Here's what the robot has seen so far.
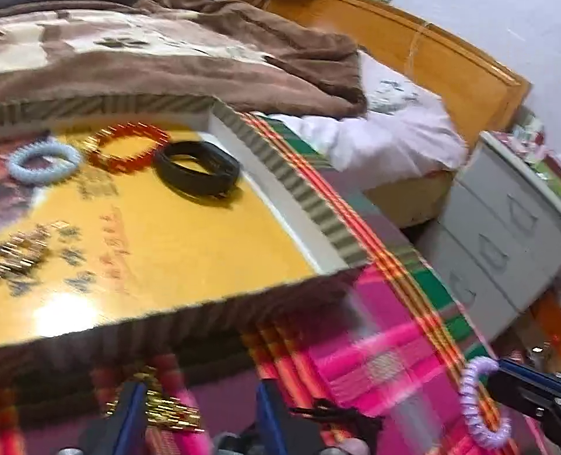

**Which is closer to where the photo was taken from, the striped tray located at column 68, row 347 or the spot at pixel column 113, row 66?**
striped tray located at column 68, row 347

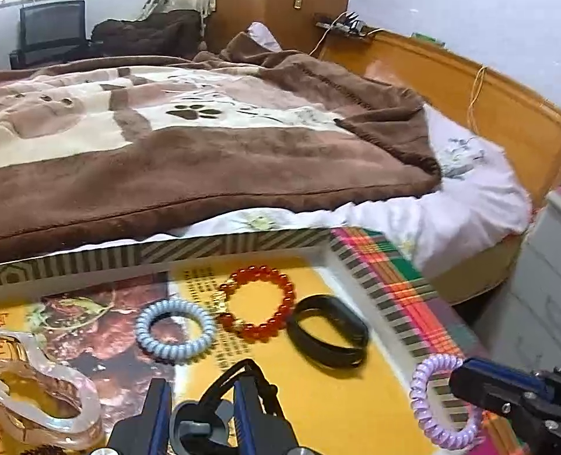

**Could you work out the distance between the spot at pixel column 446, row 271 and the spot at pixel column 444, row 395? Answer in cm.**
52.7

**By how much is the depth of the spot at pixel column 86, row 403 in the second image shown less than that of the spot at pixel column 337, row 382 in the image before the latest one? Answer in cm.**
3.1

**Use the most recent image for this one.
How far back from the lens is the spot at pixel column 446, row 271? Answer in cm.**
69.1

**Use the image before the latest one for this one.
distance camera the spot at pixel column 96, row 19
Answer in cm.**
109.4

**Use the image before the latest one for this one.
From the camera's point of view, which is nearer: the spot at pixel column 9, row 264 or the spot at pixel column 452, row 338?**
spot at pixel column 9, row 264

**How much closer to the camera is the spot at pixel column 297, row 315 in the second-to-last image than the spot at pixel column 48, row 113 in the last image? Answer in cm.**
44.8

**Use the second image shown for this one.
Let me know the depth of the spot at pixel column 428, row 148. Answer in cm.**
98.3

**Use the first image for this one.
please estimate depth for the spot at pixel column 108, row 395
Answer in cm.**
12.3

